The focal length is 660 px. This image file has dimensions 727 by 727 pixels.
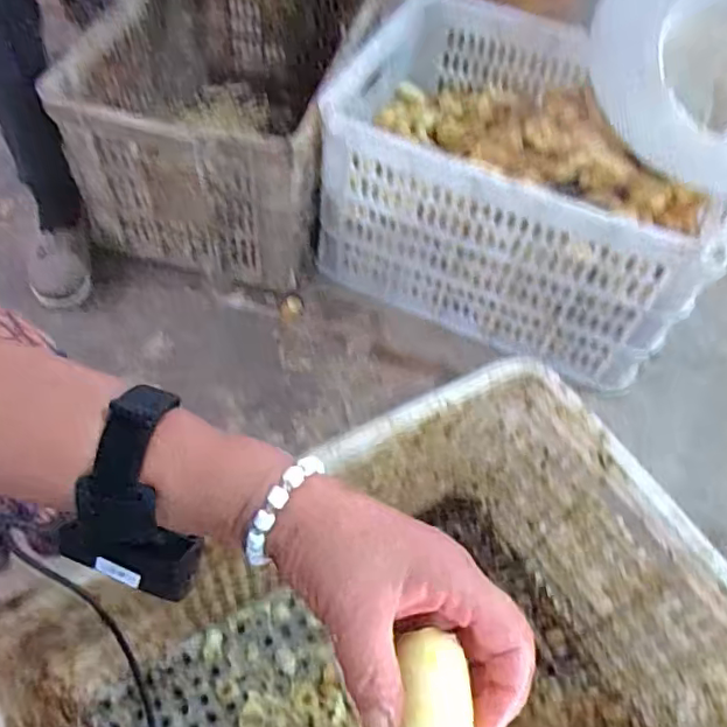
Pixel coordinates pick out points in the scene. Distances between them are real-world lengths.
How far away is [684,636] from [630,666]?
4.02 inches

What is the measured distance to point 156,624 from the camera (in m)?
0.61

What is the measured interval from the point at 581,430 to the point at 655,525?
0.10 meters

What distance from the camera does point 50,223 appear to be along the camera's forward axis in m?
0.96

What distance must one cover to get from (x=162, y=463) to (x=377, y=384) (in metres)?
0.68

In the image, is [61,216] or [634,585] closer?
[634,585]

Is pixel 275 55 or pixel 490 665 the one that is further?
pixel 275 55

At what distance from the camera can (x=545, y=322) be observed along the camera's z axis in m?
0.93

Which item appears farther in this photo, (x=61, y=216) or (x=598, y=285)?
(x=61, y=216)

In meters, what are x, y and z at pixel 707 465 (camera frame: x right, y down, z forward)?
(0.468, 0.140, 0.929)

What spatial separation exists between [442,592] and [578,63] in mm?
991

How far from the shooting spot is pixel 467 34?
1038 millimetres

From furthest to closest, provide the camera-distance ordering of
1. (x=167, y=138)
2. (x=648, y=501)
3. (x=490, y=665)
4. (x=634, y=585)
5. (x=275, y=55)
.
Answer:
(x=275, y=55) → (x=167, y=138) → (x=634, y=585) → (x=648, y=501) → (x=490, y=665)

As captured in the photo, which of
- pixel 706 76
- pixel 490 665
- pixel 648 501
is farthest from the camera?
pixel 706 76

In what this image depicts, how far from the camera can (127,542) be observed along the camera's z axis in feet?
1.07

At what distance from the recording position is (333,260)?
3.344 feet

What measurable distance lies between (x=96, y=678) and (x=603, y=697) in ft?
1.73

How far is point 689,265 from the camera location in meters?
0.78

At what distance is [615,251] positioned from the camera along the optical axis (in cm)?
80.3

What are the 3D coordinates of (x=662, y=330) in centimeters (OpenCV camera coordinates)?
(37.3, -3.9, 85.7)

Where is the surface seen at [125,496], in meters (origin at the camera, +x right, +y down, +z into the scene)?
(-0.109, 0.061, 0.296)

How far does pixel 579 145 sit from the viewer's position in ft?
2.86

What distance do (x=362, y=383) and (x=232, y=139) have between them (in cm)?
37.1
